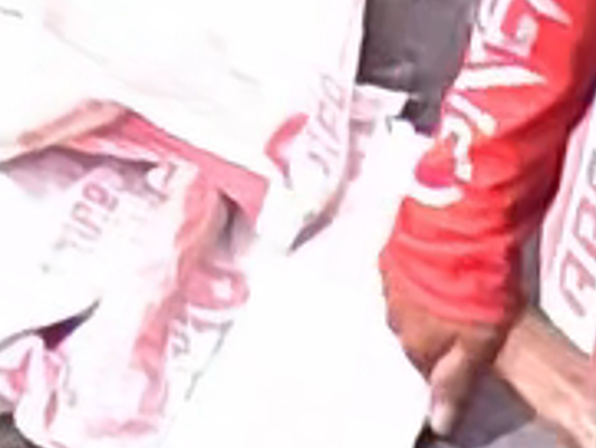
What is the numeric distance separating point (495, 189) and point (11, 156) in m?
0.904

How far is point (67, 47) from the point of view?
181.4 cm

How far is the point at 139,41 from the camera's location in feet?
5.937

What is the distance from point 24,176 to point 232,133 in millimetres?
230

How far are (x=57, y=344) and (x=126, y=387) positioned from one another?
0.070 m

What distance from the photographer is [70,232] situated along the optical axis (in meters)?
1.839

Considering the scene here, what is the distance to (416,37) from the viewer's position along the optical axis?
6.662 feet

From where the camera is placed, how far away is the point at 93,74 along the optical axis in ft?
5.871

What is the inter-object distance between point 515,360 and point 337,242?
0.824 meters

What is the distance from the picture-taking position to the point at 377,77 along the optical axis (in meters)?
2.026

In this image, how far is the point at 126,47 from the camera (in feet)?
5.894

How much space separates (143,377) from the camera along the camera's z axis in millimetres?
1719

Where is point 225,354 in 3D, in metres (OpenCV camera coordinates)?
(-0.066, 0.119, 1.801)

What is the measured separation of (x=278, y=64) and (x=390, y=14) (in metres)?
0.229

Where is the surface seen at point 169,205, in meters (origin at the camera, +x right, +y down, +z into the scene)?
(-0.118, -0.017, 1.810)

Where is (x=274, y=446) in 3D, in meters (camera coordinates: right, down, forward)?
(-0.019, 0.188, 1.659)

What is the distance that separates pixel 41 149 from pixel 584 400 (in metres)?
0.936

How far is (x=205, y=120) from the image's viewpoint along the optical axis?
1.777m
